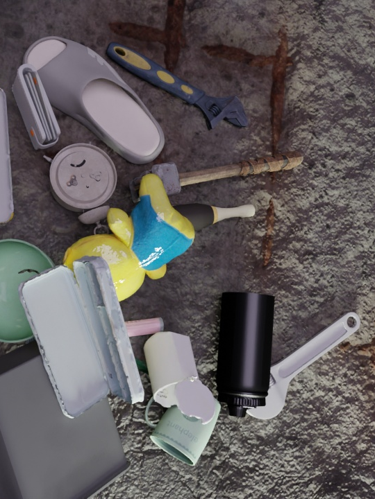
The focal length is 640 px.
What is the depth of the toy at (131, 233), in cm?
94.4
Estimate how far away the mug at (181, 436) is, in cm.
101.8
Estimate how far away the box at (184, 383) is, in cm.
97.1
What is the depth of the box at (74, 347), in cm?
85.7
